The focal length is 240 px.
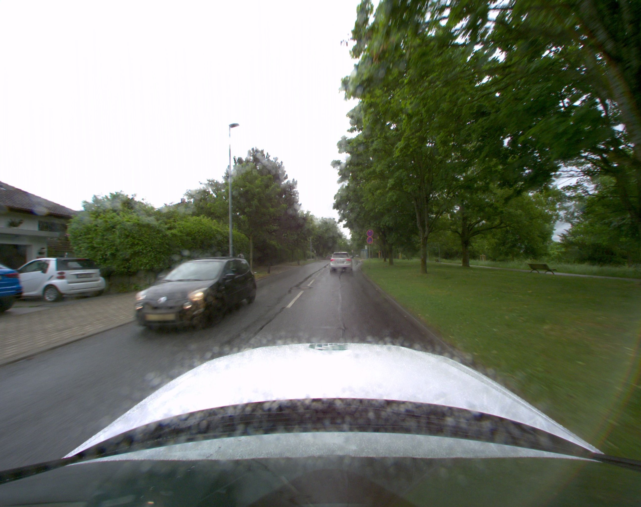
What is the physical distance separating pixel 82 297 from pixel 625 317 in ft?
49.0

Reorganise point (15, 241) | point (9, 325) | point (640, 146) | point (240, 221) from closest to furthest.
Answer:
1. point (640, 146)
2. point (9, 325)
3. point (15, 241)
4. point (240, 221)

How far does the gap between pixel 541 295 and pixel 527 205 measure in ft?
54.6

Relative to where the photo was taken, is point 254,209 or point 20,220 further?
point 20,220

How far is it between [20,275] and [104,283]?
130 inches

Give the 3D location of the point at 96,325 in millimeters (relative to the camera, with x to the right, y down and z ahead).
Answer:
(-4939, 1559, 5188)

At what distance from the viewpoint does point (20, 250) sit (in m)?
10.3

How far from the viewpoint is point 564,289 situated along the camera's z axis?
22.5 feet

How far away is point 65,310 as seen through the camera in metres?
6.66

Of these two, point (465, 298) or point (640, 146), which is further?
point (465, 298)

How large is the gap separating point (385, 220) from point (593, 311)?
16327 millimetres

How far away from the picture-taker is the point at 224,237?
17.0 meters

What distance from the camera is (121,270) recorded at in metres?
10.5

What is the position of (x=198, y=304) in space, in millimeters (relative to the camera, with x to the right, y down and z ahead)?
(-2923, 1185, 5530)

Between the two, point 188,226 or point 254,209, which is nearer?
point 188,226

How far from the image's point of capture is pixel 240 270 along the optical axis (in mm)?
7390

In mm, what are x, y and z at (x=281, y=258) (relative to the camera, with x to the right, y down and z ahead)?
(-6070, 871, 33781)

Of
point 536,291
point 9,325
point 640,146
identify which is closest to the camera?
point 640,146

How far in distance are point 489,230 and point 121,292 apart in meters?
27.8

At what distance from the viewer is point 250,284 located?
7267 mm

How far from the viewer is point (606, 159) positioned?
3.96 metres

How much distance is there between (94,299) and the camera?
26.4ft

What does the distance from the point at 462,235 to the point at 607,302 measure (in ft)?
62.8
